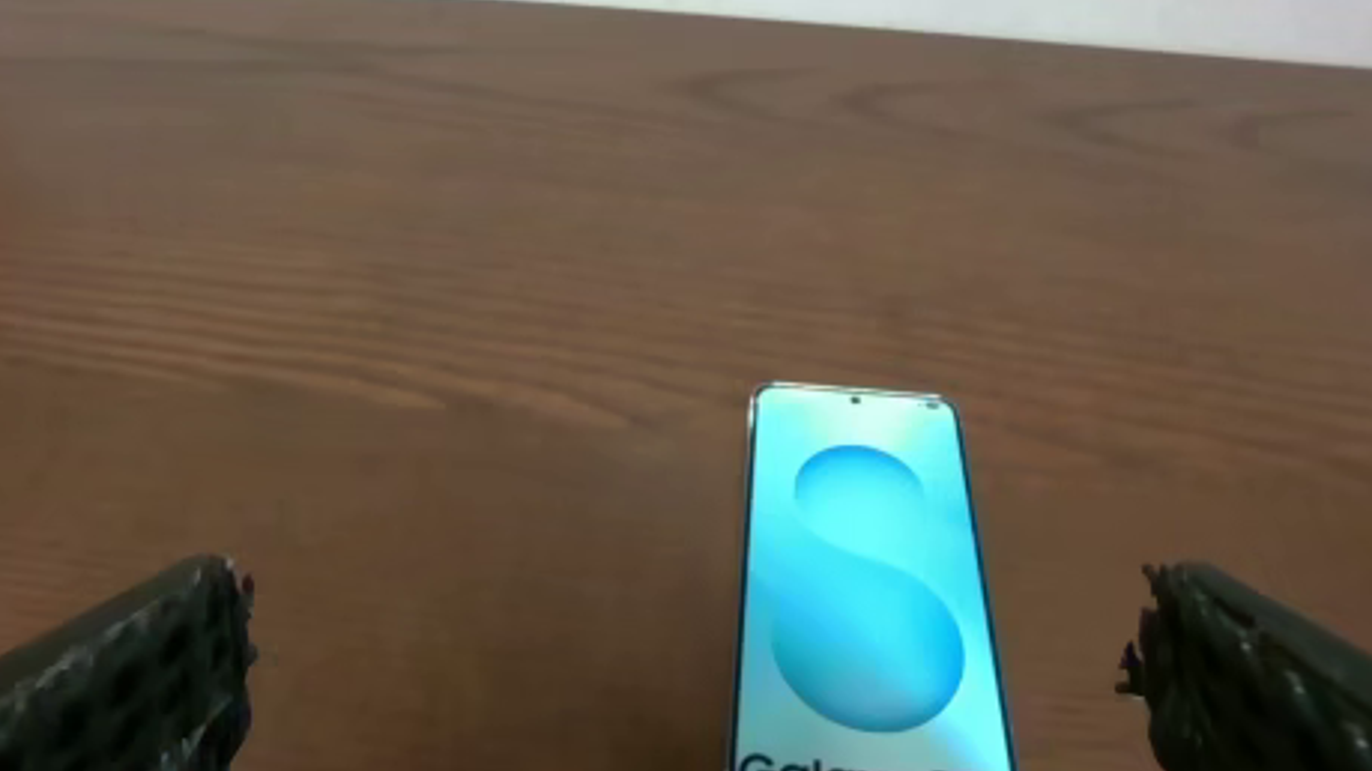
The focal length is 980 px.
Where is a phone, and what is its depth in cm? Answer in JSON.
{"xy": [868, 694], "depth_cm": 24.6}
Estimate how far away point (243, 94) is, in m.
0.50
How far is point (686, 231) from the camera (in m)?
0.42
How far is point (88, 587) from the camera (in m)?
0.27
